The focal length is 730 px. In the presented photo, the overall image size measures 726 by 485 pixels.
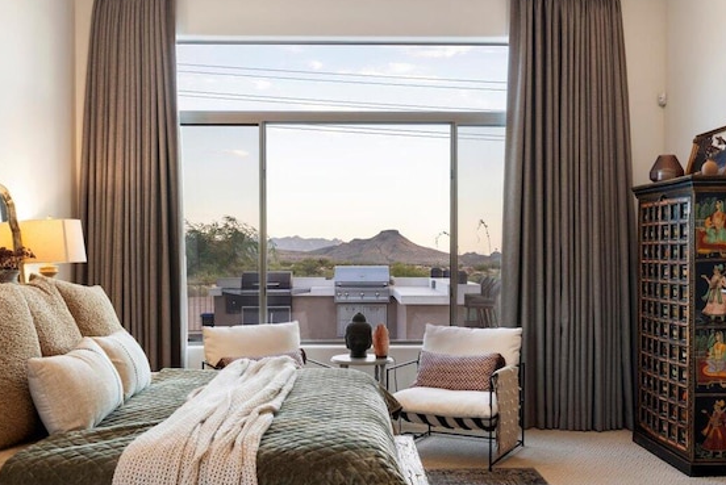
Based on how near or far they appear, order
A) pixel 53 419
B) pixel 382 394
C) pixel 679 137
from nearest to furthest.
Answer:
pixel 53 419 < pixel 382 394 < pixel 679 137

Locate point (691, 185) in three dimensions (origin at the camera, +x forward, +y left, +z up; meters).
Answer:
(4.24, -1.91, 0.33)

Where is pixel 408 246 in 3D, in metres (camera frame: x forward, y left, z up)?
(5.58, -0.35, -0.03)

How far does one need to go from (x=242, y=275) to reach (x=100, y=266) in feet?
3.35

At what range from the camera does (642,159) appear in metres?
5.46

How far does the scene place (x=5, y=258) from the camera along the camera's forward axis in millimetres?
3804

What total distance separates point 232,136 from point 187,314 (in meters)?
1.39

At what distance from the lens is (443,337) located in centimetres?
503

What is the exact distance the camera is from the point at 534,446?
4.86m

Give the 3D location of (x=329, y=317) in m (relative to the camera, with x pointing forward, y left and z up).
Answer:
(5.60, 0.26, -0.57)

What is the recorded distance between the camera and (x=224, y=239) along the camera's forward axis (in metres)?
5.56

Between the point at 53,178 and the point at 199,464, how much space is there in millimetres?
3275

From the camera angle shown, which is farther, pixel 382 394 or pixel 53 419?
pixel 382 394

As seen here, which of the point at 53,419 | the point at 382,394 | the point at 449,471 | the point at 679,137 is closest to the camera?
the point at 53,419

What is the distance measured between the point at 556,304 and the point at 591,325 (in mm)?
284

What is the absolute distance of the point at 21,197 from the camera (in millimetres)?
4487

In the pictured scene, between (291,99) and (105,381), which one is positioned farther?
(291,99)

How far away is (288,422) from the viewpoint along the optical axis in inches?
105

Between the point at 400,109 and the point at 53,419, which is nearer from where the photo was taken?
the point at 53,419

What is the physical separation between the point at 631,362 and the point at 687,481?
128cm

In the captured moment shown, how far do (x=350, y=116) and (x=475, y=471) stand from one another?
2723 mm

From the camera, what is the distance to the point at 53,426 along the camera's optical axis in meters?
2.60

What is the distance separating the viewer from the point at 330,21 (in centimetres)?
540
